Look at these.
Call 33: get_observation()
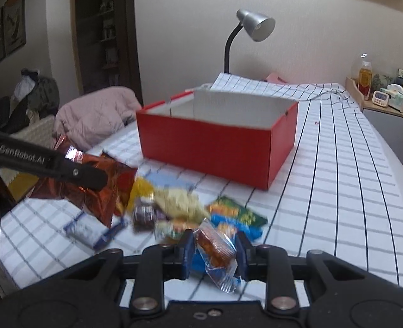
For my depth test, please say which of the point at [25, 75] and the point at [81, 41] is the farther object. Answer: The point at [81, 41].
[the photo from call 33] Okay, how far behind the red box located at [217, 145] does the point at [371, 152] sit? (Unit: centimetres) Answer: 9.7cm.
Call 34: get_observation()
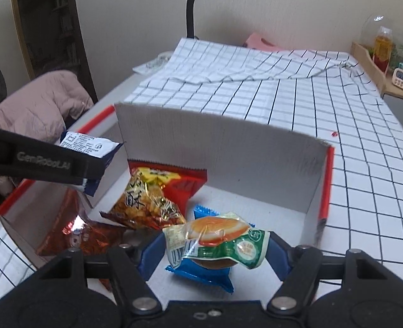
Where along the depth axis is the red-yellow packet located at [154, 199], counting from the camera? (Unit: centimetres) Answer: 23.5cm.
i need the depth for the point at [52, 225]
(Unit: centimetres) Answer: 22.6cm.
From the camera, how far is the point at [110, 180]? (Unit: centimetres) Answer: 33.1cm.
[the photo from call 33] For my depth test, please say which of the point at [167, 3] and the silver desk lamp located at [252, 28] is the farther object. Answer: The point at [167, 3].
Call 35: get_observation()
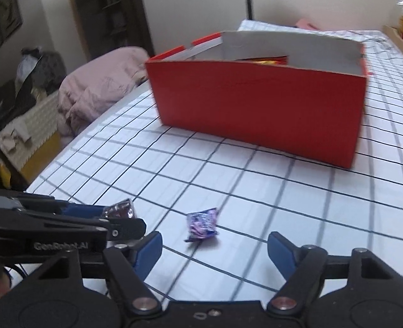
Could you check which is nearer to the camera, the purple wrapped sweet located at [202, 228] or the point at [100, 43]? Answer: The purple wrapped sweet located at [202, 228].
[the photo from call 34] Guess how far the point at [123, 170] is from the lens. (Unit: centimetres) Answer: 35.5cm.
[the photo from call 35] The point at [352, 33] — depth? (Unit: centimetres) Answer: 70.6cm.
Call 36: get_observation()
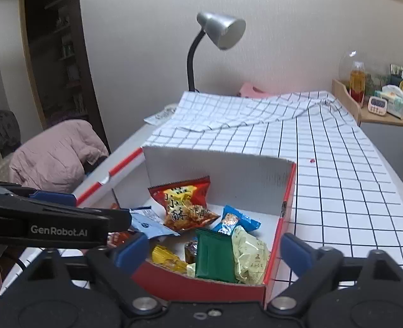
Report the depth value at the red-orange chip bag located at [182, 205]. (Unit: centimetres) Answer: 34.7cm.
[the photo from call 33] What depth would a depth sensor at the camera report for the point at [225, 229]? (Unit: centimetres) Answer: 25.7cm.
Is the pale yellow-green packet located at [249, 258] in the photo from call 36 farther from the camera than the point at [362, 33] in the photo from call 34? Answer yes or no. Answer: No.
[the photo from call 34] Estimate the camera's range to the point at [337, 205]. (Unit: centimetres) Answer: 27.7cm.
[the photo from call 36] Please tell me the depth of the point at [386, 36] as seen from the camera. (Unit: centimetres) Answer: 72.8cm.
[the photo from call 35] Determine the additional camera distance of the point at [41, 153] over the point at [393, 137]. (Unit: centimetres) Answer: 122.8cm.
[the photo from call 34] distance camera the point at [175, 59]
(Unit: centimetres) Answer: 74.0cm.
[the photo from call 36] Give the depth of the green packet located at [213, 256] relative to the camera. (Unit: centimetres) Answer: 27.1cm.
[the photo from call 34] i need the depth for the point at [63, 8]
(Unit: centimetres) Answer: 216.7cm.
